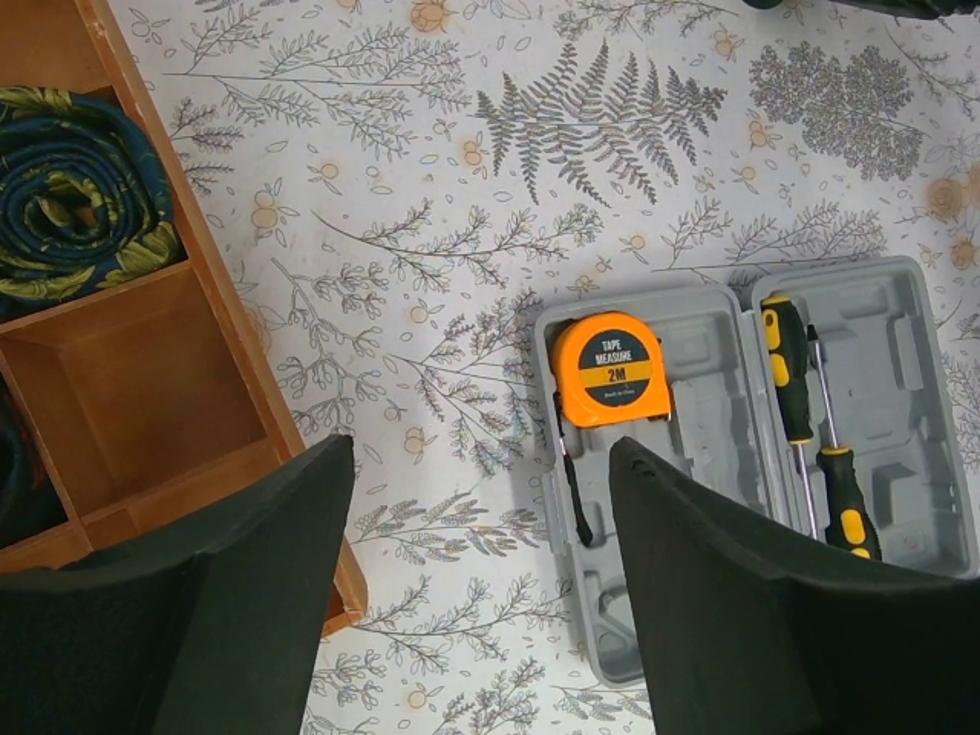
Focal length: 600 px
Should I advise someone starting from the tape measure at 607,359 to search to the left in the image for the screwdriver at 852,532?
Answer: no
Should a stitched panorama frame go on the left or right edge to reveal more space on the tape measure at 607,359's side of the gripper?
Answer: right
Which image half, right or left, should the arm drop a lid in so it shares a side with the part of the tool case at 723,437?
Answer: right
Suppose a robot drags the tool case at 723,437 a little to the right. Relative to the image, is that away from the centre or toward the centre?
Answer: away from the centre
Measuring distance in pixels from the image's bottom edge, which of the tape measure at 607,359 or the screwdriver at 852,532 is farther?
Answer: the tape measure
